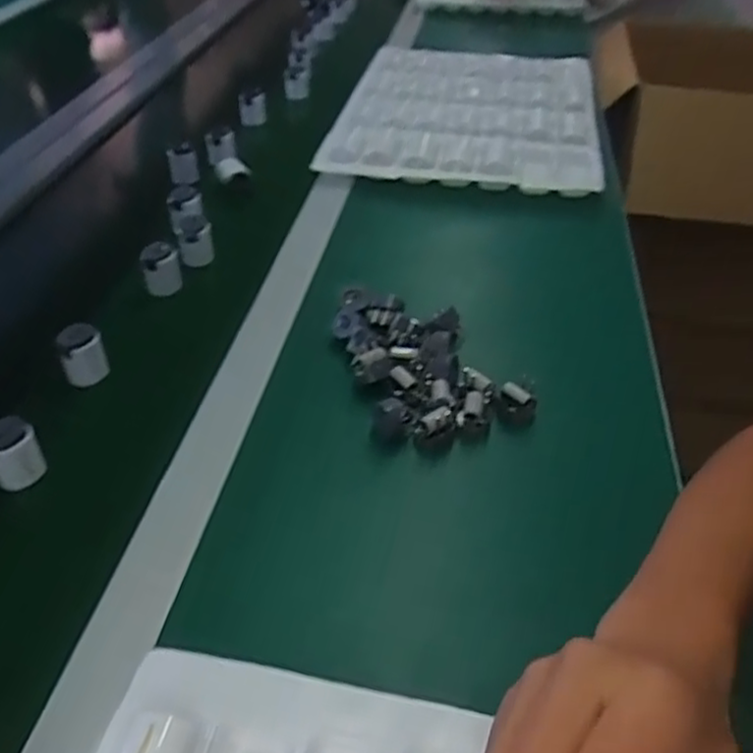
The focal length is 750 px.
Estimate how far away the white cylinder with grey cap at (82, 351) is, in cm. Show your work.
Endpoints: (73, 323), (91, 385)
True span ≈ 5.0 cm
Span in the image = sqrt((91 - 73)^2 + (385 - 323)^2) = 65 px
Distance from the camera = focal length * true span / span in the image = 750 * 5.0 / 65 = 57.7 cm
